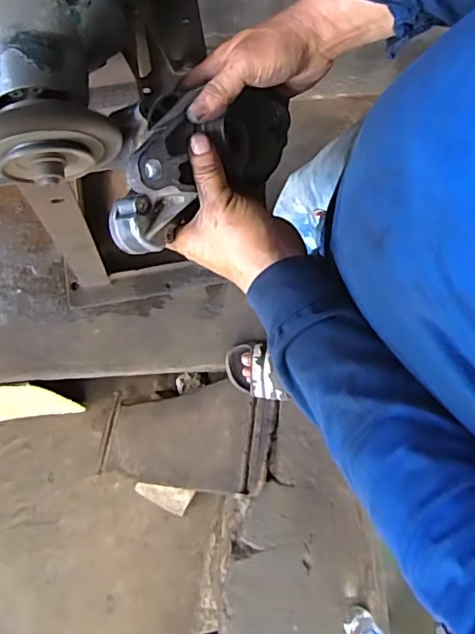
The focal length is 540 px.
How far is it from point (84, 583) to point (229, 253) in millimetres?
1933

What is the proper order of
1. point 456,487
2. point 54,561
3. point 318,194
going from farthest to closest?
point 54,561
point 318,194
point 456,487

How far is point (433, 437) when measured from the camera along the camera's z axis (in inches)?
13.15

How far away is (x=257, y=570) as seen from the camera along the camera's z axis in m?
1.278

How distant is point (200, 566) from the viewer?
79.42 inches

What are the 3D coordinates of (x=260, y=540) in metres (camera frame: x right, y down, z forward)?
(0.046, 0.468, 1.291)

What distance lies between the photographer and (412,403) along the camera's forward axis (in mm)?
344

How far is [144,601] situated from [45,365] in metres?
1.102

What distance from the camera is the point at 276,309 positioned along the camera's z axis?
387 millimetres

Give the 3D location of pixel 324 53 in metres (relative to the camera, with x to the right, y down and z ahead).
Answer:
(0.071, -0.216, 0.410)

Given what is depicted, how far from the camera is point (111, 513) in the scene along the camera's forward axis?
6.789 feet

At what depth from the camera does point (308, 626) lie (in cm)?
129.8

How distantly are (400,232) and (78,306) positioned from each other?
1.108 meters

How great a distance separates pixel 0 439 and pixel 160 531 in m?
0.658

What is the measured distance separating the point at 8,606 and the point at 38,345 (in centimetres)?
116.5

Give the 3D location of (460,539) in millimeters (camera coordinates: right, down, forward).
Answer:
(112, 108, 307)

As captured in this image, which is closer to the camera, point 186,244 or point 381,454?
point 381,454

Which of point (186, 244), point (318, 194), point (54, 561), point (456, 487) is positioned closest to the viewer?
point (456, 487)

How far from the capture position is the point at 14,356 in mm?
1286

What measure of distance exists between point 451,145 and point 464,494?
18.6cm

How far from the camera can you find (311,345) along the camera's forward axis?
0.373 metres

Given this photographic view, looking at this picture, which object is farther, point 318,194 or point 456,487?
point 318,194

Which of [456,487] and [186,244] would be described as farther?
[186,244]
